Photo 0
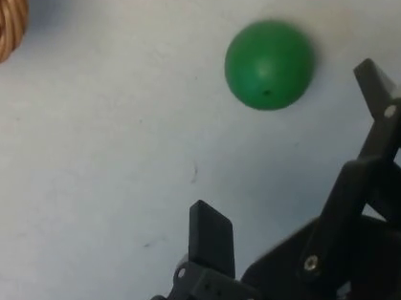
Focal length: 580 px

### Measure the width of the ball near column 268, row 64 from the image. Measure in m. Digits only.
0.045

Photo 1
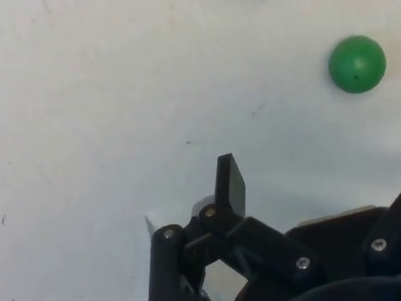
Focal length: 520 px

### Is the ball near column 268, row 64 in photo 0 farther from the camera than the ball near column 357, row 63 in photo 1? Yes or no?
no

